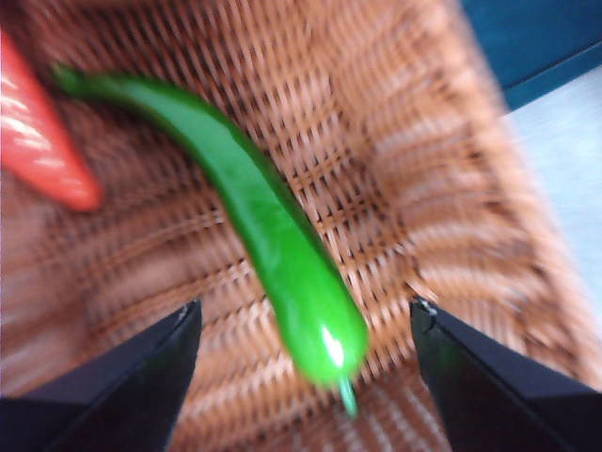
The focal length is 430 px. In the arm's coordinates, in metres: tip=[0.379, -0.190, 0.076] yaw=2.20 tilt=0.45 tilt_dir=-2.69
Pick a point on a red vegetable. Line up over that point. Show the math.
Red vegetable: at (38, 141)
Spot straight below the gripper: (303, 306)
Offset right in the image ~ -0.098 m
Offset up in the image ~ 0.061 m
Image right, in the arm's axes = (cos(yaw), sin(yaw)) = (cos(2.20), sin(2.20)) = (-0.589, 0.808)
Image up, in the arm's axes = (-sin(yaw), cos(yaw)) = (-0.808, -0.589)
Move = offset right * image right + offset up * image up = -0.098 * (-0.589, 0.808) + 0.061 * (-0.808, -0.589) = (0.008, -0.115) m
New position = tip + move = (0.379, -0.190) + (0.008, -0.115) = (0.387, -0.305) m
Distance to move = sqrt(0.008**2 + (-0.115)**2) = 0.115 m
Lined up before the move (within 0.02 m)? 0.115 >= 0.02, so no
